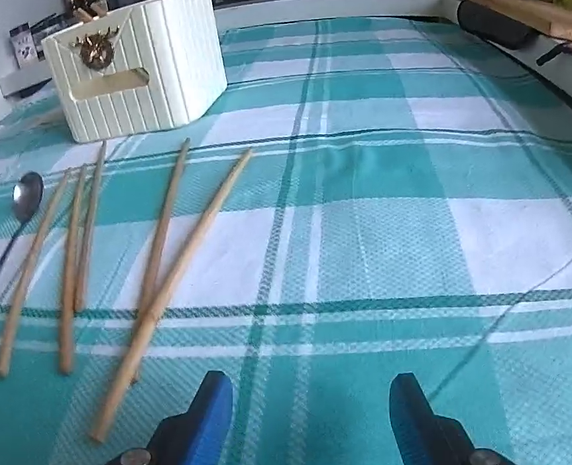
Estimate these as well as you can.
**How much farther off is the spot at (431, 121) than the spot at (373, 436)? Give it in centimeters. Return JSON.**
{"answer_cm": 19.1}

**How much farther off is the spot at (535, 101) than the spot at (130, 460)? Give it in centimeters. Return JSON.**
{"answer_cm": 27.3}

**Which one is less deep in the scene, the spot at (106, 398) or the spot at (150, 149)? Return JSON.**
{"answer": "spot at (106, 398)"}

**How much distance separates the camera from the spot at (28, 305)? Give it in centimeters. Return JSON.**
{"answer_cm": 20.6}

